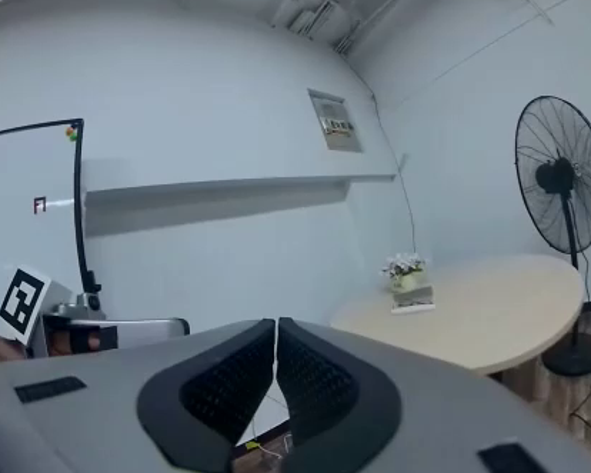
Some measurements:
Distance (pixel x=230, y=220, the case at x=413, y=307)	0.9 m
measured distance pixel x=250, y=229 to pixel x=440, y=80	2.0 m
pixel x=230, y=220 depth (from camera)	1.1 m
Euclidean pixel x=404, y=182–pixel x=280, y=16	1.9 m
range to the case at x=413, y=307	0.7 m
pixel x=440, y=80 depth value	1.4 m
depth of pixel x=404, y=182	2.0 m
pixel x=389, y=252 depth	1.7 m
